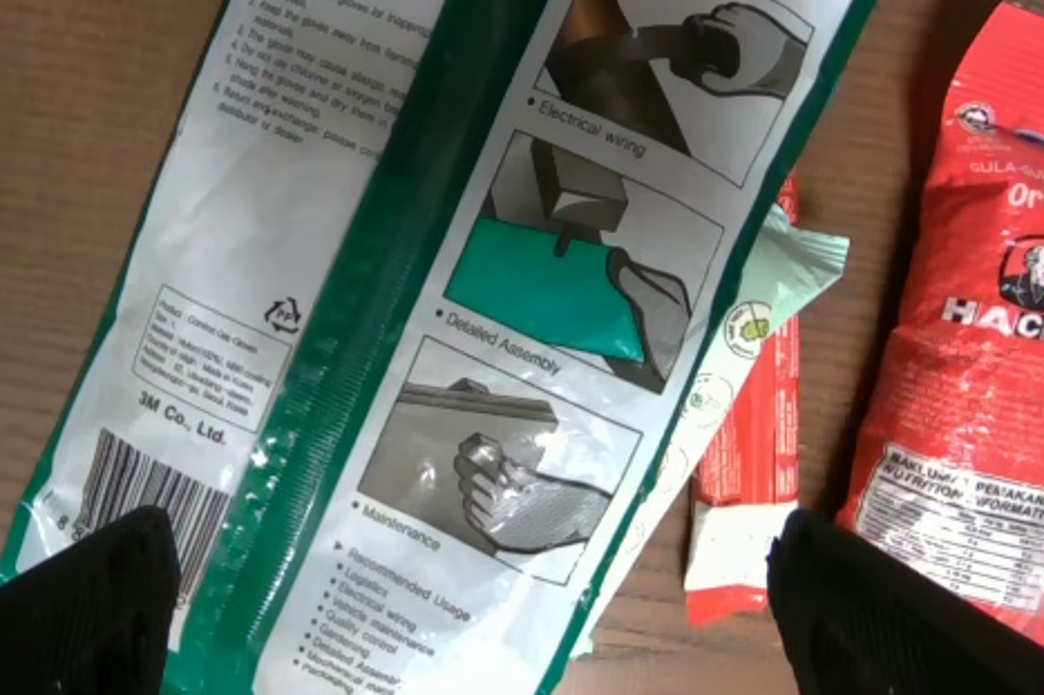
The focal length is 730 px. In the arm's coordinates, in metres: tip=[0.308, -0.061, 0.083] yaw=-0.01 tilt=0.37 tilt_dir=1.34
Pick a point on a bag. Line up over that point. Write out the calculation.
Bag: at (466, 336)
Spot straight below the gripper: (440, 432)
Offset right in the image ≈ 0.005 m
Offset up in the image ≈ 0.020 m
Image right, in the arm's axes = (cos(yaw), sin(yaw)) = (cos(-0.01), sin(-0.01)) = (1.000, -0.010)
Image up, in the arm's axes = (-sin(yaw), cos(yaw)) = (0.010, 1.000)
Move = offset right × image right + offset up × image up = 0.005 × (1.000, -0.010) + 0.020 × (0.010, 1.000) = (0.005, 0.020) m
Goal = tip + move = (0.308, -0.061) + (0.005, 0.020) = (0.313, -0.041) m
Distance to move = √(0.005² + 0.020²) = 0.021 m
Lined up before the move (within 0.02 m)? 0.021 ≥ 0.02, so no
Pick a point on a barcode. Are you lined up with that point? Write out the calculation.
Barcode: at (133, 481)
Spot straight below the gripper: (440, 432)
Offset right in the image ≈ -0.069 m
Offset up in the image ≈ -0.015 m
Image right, in the arm's axes = (cos(yaw), sin(yaw)) = (cos(-0.01), sin(-0.01)) = (1.000, -0.010)
Image up, in the arm's axes = (-sin(yaw), cos(yaw)) = (0.010, 1.000)
Move = offset right × image right + offset up × image up = -0.069 × (1.000, -0.010) + (-0.015) × (0.010, 1.000) = (-0.069, -0.014) m
Goal = tip + move = (0.308, -0.061) + (-0.069, -0.014) = (0.239, -0.075) m
Distance to move = √((-0.069)² + (-0.014)²) = 0.070 m
Lined up (within 0.02 m)? 0.070 ≥ 0.02, so no
